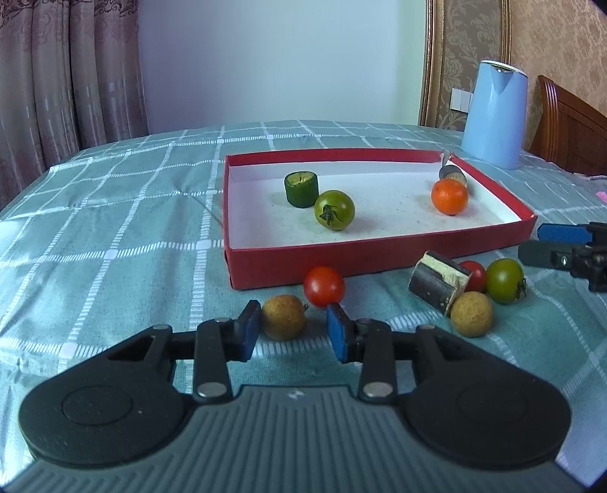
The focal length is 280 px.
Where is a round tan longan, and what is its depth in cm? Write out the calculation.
Position in the image: (283, 317)
Edge pixels: (284, 294), (284, 341)
Size in pixels = 341 − 294 = 47 px
True size ≈ 2.6 cm
Distance from the camera = focal length × true size ÷ size in pixels = 280 × 2.6 ÷ 47 = 15.5 cm
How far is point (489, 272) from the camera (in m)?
0.177
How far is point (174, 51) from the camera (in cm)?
94.4
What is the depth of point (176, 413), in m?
0.050
